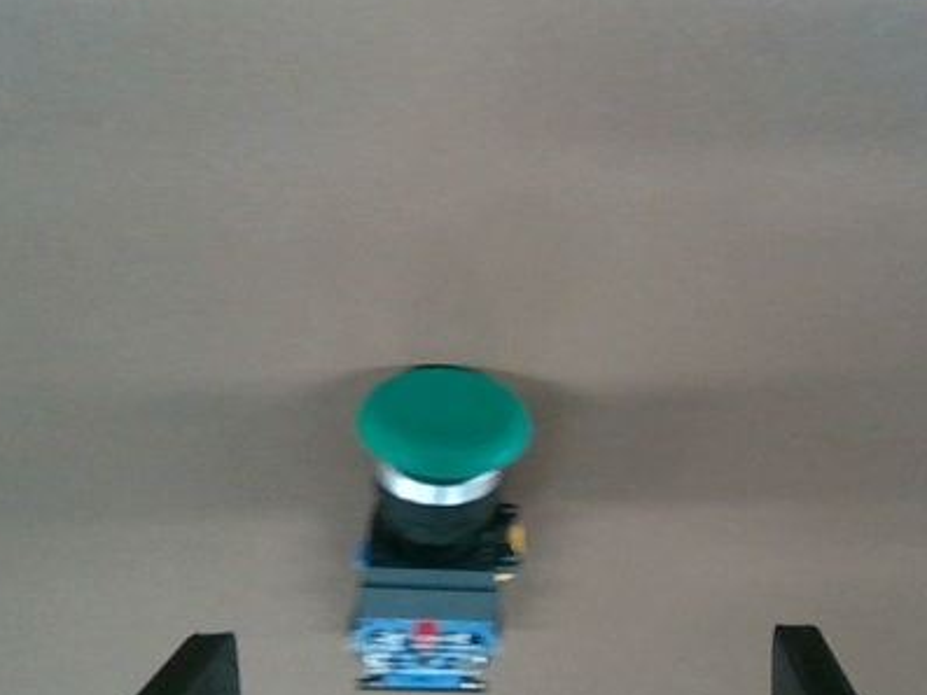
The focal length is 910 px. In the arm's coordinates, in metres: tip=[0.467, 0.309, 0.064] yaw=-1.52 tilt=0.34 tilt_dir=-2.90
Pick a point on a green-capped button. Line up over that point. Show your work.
Green-capped button: at (444, 425)
Spot straight below the gripper: (508, 492)
Gap right in the picture ≈ -0.013 m
Gap up in the picture ≈ 0.018 m
Picture right, in the arm's axes = (cos(yaw), sin(yaw)) = (cos(-1.52), sin(-1.52)) = (0.051, -0.999)
Picture up, in the arm's axes = (-sin(yaw), cos(yaw)) = (0.999, 0.051)
Move = gap right × picture right + gap up × picture up = -0.013 × (0.051, -0.999) + 0.018 × (0.999, 0.051) = (0.017, 0.014) m
New position = tip + move = (0.467, 0.309) + (0.017, 0.014) = (0.484, 0.323) m
Length of the move = √(0.017² + 0.014²) = 0.022 m
Lined up to begin with (within 0.02 m)? 0.022 ≥ 0.02, so no
